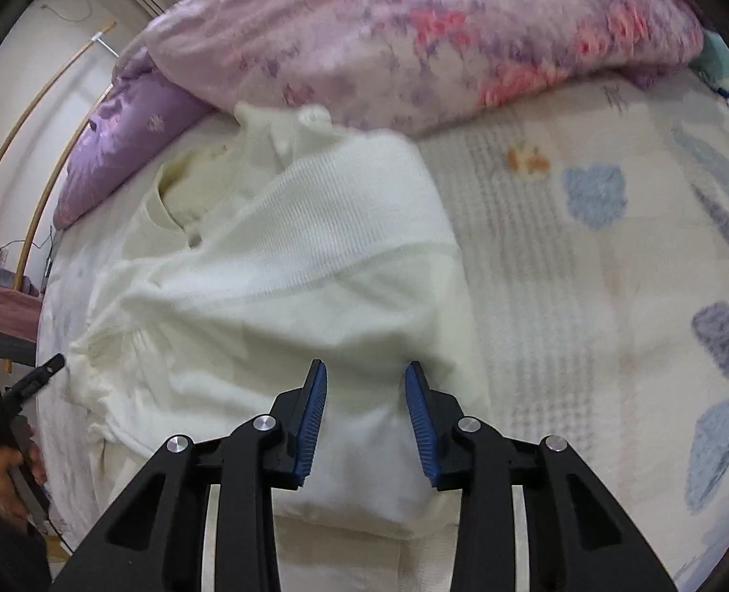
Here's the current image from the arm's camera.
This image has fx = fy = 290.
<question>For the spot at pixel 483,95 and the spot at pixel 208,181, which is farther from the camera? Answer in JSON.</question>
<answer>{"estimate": "spot at pixel 208,181"}</answer>
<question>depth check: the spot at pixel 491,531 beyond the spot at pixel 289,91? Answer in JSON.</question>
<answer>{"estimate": false}</answer>
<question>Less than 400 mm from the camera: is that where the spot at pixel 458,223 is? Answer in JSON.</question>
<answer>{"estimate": true}</answer>
